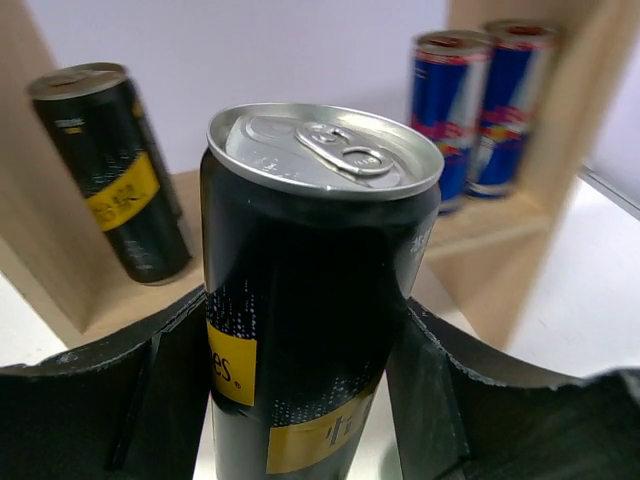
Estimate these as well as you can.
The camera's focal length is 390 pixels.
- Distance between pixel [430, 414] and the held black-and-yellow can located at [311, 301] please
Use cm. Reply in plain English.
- That's roughly 3.5 cm.
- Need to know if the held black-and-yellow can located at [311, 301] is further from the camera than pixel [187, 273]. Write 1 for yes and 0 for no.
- 0
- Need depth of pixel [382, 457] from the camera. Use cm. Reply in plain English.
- About 39.2 cm.
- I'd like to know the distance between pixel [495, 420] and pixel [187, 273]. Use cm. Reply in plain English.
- The distance is about 28.0 cm.
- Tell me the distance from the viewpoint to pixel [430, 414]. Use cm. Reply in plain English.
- I'd say 8.4 cm.
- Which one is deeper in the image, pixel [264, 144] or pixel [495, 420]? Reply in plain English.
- Pixel [264, 144], by depth.
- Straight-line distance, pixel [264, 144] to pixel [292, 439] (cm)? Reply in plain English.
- ~8.2 cm
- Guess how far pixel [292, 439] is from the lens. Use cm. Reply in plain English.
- Pixel [292, 439] sits about 11.1 cm away.
